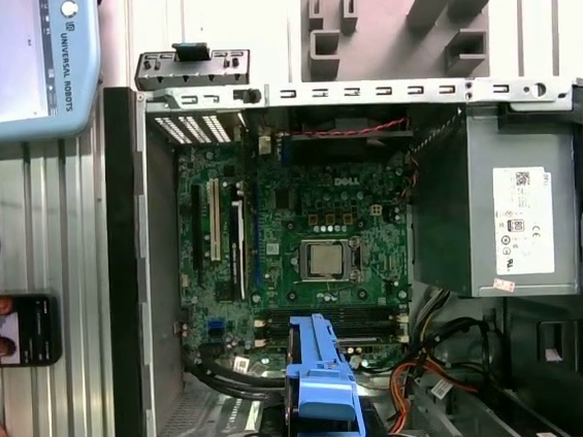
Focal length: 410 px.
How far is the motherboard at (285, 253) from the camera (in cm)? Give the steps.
Actual size: about 24.0 cm
Endpoints: (181, 255), (407, 251)
Size in pixels = sqrt((407 - 181)^2 + (255 - 251)^2) = 226 px
Distance from the camera = focal length * actual size / size in pixels = 410 * 24.0 / 226 = 43.5 cm
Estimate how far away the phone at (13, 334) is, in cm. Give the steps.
Actual size: about 7.8 cm
Endpoints: (13, 295), (13, 366)
Size in pixels = 366 - 295 = 71 px
Distance from the camera = focal length * actual size / size in pixels = 410 * 7.8 / 71 = 45.0 cm
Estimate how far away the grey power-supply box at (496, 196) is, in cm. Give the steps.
Actual size: about 13.5 cm
Endpoints: (496, 108), (496, 295)
Size in pixels = 295 - 108 = 187 px
Distance from the camera = focal length * actual size / size in pixels = 410 * 13.5 / 187 = 29.6 cm
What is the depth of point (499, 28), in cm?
45.3
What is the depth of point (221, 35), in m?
0.451
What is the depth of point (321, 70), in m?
0.427
